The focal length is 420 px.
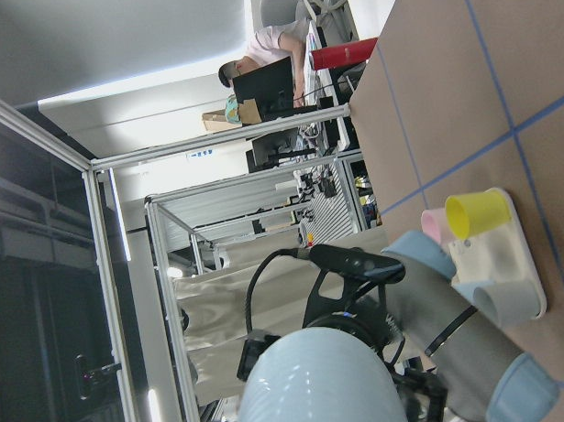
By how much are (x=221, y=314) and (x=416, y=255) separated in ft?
5.001

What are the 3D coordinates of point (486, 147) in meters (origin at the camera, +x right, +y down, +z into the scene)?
(0.350, -0.109, 0.722)

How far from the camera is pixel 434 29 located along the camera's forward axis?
0.799 meters

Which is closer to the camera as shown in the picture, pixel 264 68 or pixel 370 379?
pixel 370 379

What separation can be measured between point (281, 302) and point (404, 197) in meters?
0.954

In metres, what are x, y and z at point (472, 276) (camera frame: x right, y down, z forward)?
(0.396, 0.137, 0.877)

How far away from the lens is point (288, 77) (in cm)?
223.3

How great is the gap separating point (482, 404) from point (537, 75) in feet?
1.404

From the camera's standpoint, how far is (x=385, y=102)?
1.130 metres

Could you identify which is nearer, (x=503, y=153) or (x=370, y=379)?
(x=370, y=379)

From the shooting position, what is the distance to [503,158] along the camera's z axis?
0.686 m

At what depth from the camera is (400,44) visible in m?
0.959

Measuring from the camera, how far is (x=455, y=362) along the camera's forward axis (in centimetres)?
43.1

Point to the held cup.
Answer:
[321,379]

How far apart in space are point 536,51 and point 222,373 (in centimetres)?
174.0

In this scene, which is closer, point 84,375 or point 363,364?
point 363,364

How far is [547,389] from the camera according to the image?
39.6 cm

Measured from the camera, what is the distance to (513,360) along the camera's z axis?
40.9 centimetres
